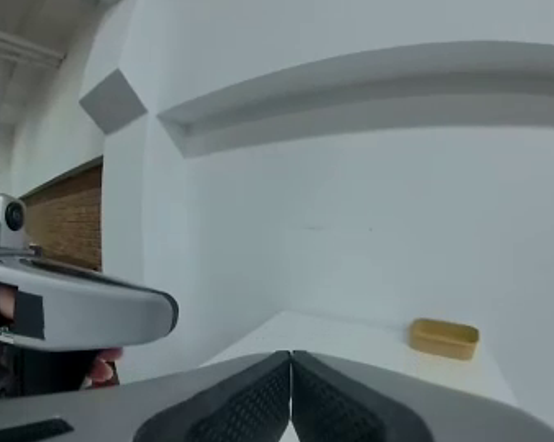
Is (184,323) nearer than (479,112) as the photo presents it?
No

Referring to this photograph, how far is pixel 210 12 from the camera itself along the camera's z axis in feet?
2.536

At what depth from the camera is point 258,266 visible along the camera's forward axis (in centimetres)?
83.6

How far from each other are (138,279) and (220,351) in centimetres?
43.9

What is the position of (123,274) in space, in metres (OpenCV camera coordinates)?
(-0.653, 0.222, 0.953)

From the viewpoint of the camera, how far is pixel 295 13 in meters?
0.604

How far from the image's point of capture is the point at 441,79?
0.550 metres

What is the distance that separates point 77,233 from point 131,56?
155.6cm

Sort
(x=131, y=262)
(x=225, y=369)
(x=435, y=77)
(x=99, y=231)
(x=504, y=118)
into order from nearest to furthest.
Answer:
(x=225, y=369) → (x=504, y=118) → (x=435, y=77) → (x=131, y=262) → (x=99, y=231)

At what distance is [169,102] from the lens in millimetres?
848

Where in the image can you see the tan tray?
[443,339]

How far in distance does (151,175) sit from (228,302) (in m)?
0.567

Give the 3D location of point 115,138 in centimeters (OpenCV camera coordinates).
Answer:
(-74.2, -38.1, 100.6)

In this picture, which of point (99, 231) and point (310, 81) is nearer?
point (310, 81)

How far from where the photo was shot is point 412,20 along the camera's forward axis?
0.453 meters

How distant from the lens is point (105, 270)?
1045 millimetres

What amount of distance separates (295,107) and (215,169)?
38.1 centimetres

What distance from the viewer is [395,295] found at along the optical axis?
617 millimetres
